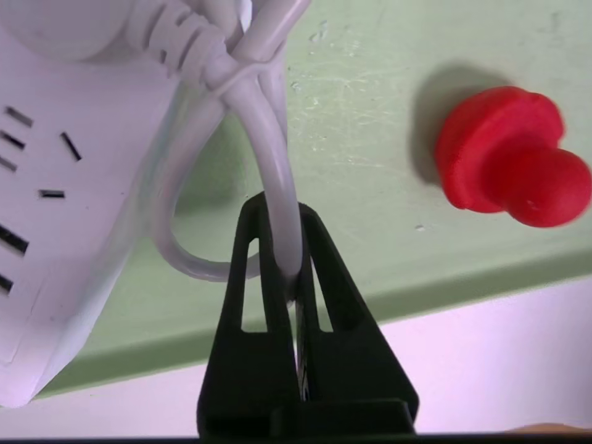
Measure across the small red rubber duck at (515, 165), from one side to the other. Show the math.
Physical size ≈ 3.9 cm
Opposite edges: (504, 210), (533, 93)
Size in pixels = √((533 - 504)² + (210 - 93)²) = 121 px
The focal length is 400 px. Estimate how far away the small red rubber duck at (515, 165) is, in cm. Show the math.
Distance = focal length · physical size / size in pixels = 400 · 3.9 / 121 = 12.9 cm
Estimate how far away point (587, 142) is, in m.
0.16
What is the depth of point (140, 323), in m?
0.17
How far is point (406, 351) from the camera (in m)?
0.21
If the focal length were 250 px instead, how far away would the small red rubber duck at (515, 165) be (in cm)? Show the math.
Distance = focal length · physical size / size in pixels = 250 · 3.9 / 121 = 8.1 cm
